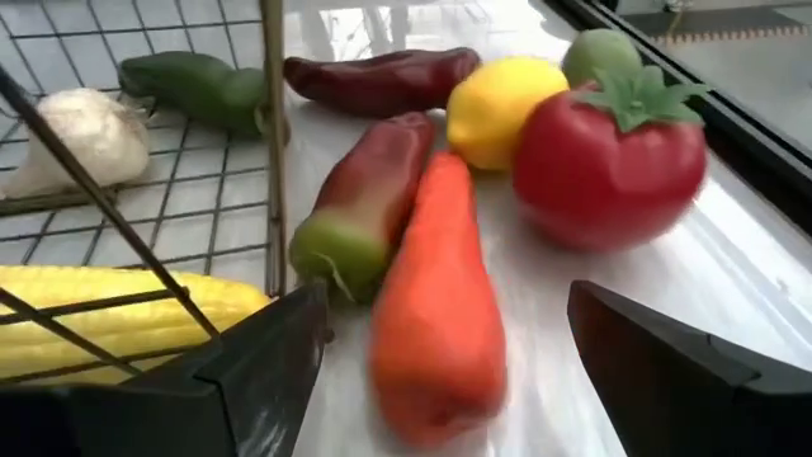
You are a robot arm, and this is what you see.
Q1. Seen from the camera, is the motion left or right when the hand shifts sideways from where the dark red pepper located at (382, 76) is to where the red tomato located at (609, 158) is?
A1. right

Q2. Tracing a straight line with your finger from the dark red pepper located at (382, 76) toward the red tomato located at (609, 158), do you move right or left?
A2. right

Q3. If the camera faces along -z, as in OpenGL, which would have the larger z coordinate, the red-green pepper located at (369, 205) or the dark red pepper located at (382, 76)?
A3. the red-green pepper

